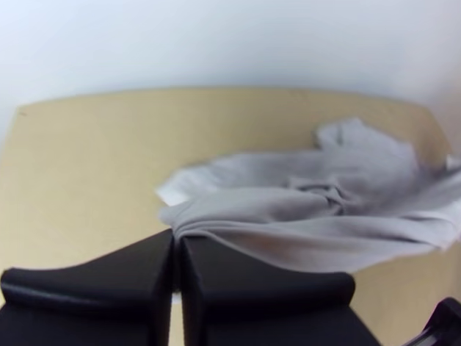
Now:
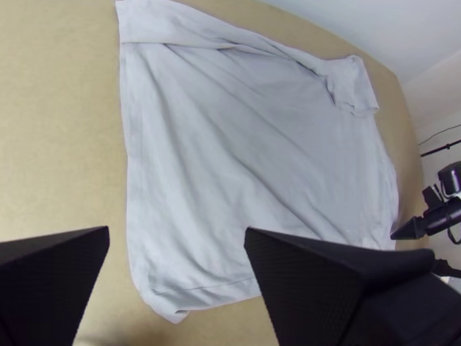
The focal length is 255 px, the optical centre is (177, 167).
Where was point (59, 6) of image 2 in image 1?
[70, 149]
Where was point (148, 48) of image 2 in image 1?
[171, 191]
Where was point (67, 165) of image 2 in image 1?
hidden
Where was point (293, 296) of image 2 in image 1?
on the gripper
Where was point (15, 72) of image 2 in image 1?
[38, 233]
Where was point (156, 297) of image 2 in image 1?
out of view
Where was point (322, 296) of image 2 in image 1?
on the gripper
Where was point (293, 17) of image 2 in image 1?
[318, 94]
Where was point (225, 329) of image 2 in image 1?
out of view
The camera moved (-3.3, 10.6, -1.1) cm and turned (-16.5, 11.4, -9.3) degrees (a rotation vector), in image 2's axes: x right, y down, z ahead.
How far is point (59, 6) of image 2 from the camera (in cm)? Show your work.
Match in image 1: (70, 149)
Lens distortion: too large to triangulate
Estimated depth ≈ 33.1 cm
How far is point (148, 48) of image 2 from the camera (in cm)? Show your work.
Match in image 1: (171, 191)
Lens distortion: too large to triangulate
Estimated depth ≈ 35.3 cm
